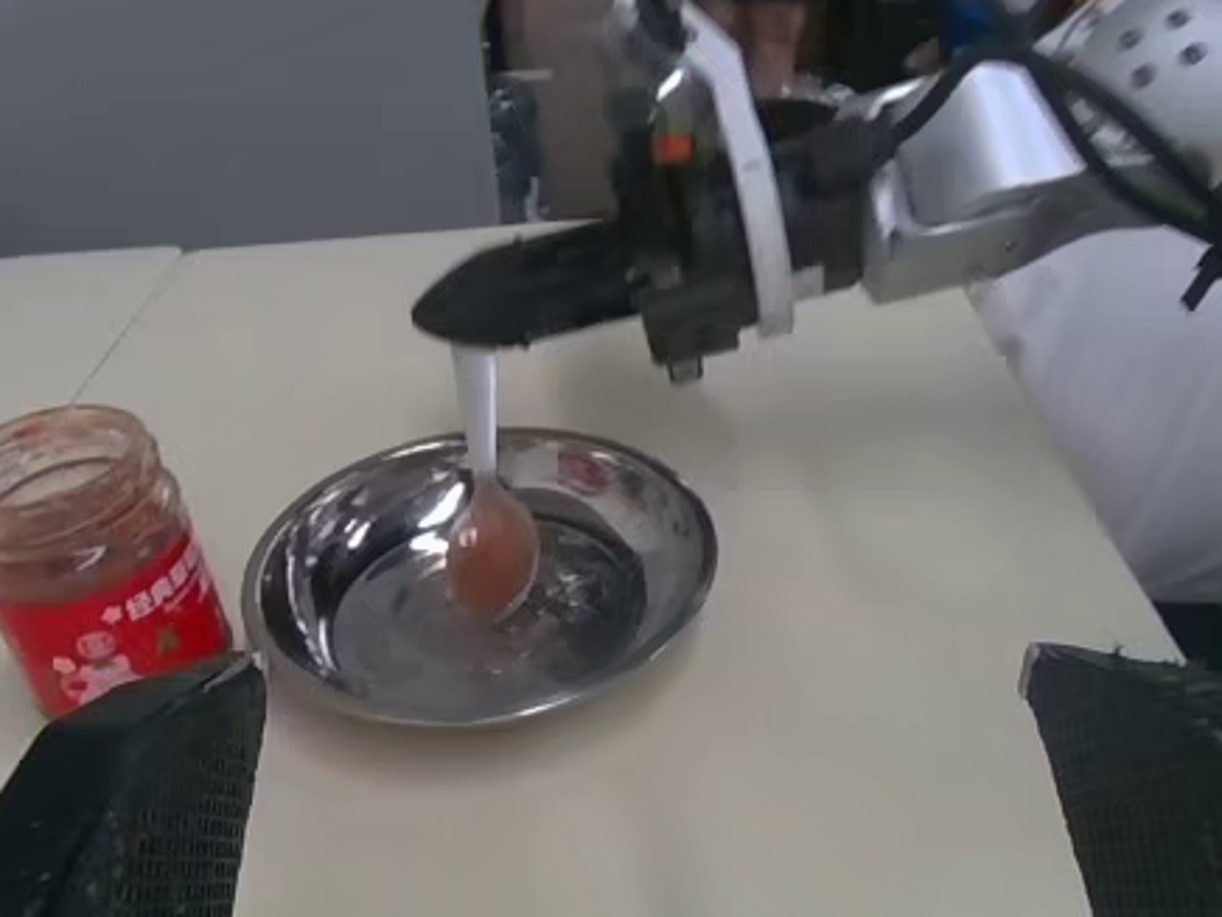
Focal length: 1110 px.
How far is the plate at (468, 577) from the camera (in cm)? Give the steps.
Physical size ≈ 13.7 cm
Endpoints: (245, 577), (713, 577)
Apparent size = 713 − 245 = 468 px
Distance = focal length × physical size / apparent size = 1110 × 13.7 / 468 = 32.5 cm
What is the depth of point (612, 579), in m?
0.339
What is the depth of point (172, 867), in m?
0.076
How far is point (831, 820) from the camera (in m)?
0.271
